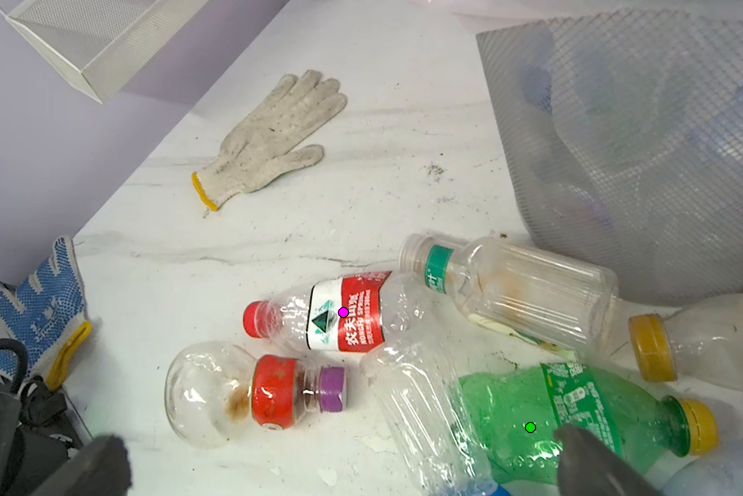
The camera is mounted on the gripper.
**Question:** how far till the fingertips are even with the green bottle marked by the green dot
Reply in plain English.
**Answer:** That'd be 13.8 cm.

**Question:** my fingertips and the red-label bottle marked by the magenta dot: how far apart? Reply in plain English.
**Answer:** I'd put it at 29.2 cm.

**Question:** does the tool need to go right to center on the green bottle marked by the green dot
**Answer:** yes

